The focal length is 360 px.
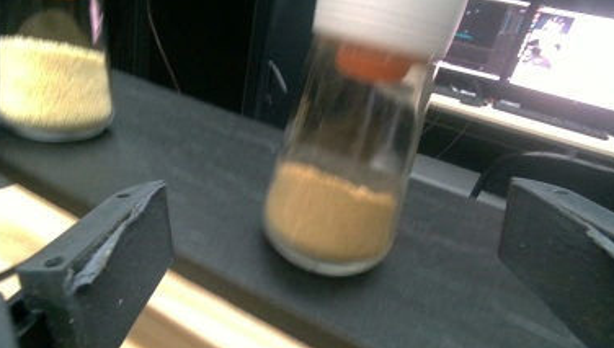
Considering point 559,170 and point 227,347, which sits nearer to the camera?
point 227,347

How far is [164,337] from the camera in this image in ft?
0.90

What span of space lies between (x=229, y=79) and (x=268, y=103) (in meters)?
0.35

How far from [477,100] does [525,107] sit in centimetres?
33.5

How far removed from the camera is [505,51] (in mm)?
2108

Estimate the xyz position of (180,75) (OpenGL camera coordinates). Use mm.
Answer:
(-576, 446, -1592)

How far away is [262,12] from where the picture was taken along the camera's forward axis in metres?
1.79

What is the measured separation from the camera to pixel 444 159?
85.53 inches

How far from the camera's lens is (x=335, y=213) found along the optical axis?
0.20m

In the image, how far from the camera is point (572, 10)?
75.93 inches

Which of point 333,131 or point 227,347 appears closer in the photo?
point 333,131

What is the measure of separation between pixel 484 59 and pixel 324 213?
7.739ft

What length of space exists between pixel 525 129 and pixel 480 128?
0.29 metres

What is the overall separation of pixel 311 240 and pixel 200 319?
157 mm

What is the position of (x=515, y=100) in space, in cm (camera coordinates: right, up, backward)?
(127.5, 45.1, -217.6)

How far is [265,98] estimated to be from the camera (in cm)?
208.5

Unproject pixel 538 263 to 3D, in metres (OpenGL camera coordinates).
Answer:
(0.052, -0.020, -0.081)

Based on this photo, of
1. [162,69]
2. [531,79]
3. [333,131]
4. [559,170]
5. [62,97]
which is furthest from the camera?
[531,79]

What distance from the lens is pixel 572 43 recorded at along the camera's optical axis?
6.469 ft

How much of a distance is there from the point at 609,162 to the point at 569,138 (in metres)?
0.23

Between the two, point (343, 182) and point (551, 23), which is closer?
point (343, 182)

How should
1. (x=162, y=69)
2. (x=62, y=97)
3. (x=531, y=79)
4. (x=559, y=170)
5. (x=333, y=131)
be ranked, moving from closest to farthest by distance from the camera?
(x=333, y=131) → (x=62, y=97) → (x=559, y=170) → (x=162, y=69) → (x=531, y=79)

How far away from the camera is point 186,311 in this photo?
0.30 meters
